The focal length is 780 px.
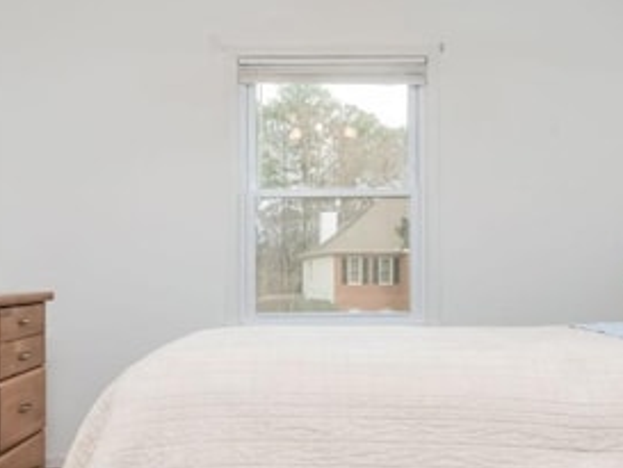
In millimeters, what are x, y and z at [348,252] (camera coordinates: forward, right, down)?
(3890, 177, 91)

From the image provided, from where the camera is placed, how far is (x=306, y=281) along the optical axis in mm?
3875

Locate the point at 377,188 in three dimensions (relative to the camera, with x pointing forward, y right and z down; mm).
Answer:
(3887, 322, -225)

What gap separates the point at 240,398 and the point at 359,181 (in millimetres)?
2473

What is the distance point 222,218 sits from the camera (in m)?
3.74

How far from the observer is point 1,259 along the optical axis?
3.67 metres

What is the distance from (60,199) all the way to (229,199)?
2.65 ft

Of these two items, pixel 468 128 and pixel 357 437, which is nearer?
pixel 357 437

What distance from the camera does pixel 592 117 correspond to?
382 cm

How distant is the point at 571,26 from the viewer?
383 cm

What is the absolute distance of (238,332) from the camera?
2.01m

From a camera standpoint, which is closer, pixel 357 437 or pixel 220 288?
pixel 357 437

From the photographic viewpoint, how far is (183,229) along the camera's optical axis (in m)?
3.72

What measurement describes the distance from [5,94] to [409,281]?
215 cm

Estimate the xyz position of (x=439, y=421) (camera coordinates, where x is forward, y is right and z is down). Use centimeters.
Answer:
(151, 24, 36)

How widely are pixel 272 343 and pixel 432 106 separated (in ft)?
7.58

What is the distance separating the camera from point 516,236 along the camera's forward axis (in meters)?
3.80

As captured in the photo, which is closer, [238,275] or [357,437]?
[357,437]

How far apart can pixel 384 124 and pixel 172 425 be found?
8.69 ft

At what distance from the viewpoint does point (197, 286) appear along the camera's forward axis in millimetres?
3718

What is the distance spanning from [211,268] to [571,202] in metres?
1.76
